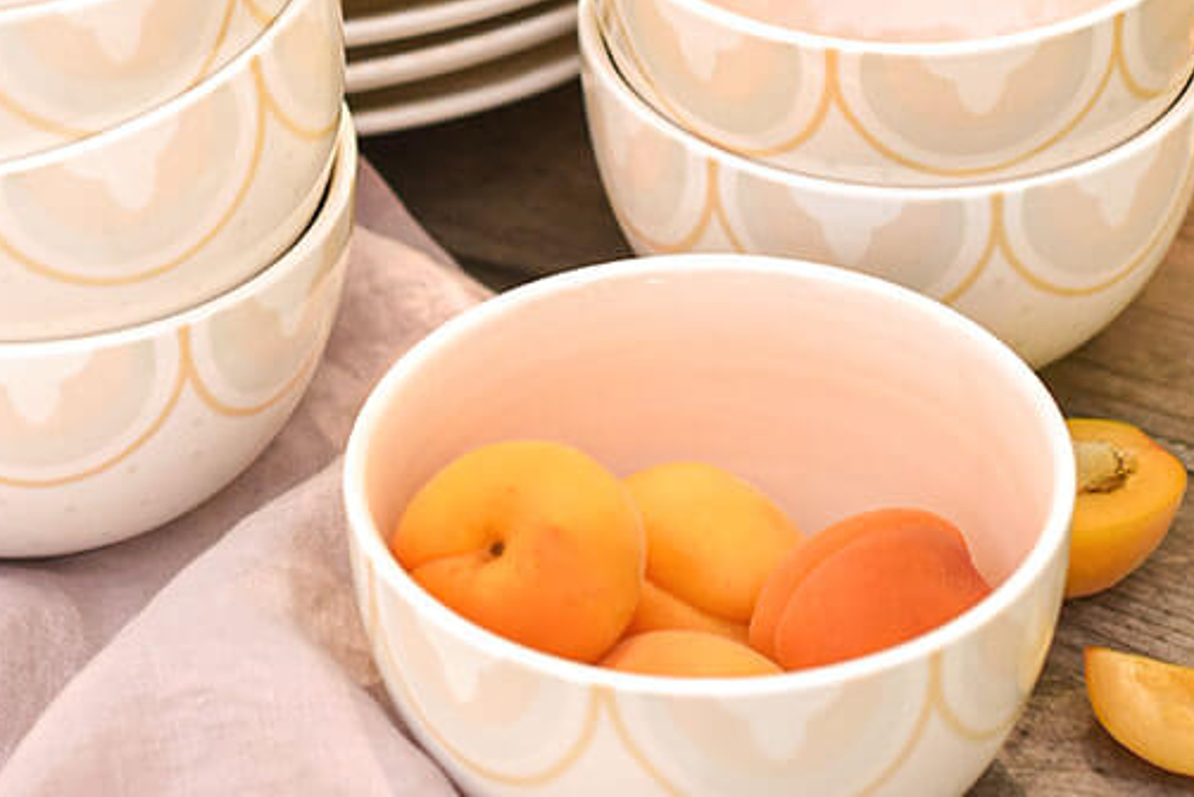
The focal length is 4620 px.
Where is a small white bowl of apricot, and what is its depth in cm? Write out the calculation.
Pixel: (709, 534)
Opposite edges: (348, 524), (1066, 538)
Apparent size = √((1066 - 348)² + (538 - 524)²) = 718 px
Real size ≈ 13.1 cm
Distance from the camera = focal length · real size / apparent size = 4620 · 13.1 / 718 = 84.3 cm
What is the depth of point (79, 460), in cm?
88.0
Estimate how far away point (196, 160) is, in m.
0.865
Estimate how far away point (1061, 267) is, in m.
0.913
